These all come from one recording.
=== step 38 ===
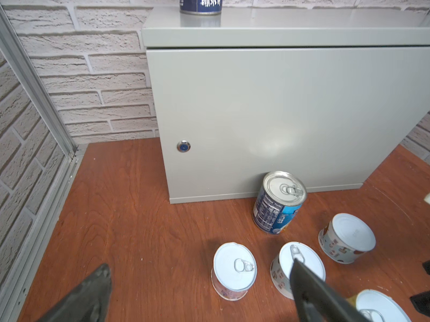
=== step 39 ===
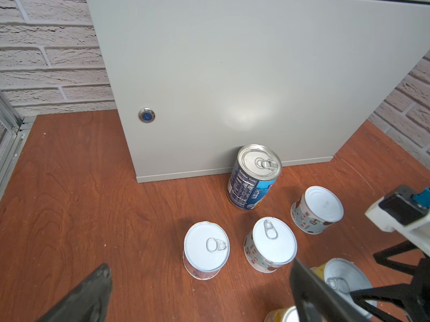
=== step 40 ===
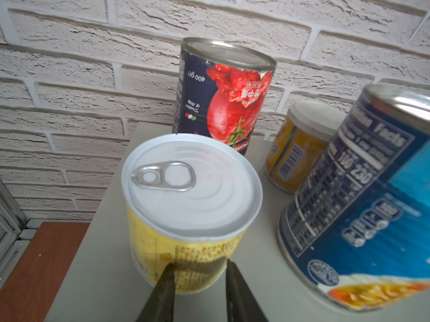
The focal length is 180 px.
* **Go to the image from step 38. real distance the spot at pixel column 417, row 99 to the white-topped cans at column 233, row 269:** 44.4 cm
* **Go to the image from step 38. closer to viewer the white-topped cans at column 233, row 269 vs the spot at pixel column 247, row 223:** The white-topped cans at column 233, row 269
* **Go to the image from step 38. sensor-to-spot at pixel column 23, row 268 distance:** 35.2 cm
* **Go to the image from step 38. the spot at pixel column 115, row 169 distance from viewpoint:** 52.6 cm
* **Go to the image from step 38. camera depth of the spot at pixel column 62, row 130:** 55.4 cm
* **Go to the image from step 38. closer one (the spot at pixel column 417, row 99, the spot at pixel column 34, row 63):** The spot at pixel column 417, row 99
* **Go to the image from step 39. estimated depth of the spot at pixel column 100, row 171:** 41.4 cm
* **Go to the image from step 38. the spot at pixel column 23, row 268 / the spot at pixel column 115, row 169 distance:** 28.1 cm
